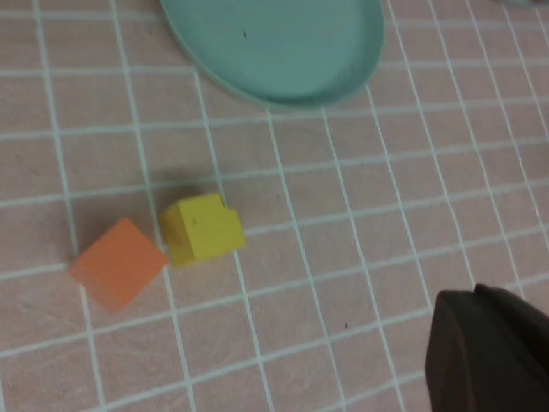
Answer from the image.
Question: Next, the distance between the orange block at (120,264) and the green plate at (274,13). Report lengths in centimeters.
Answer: 24.8 cm.

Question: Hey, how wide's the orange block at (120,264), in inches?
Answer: 1.8 in.

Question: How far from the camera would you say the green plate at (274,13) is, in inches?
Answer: 17.8 in.

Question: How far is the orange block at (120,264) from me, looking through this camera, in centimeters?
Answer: 30.2 cm.

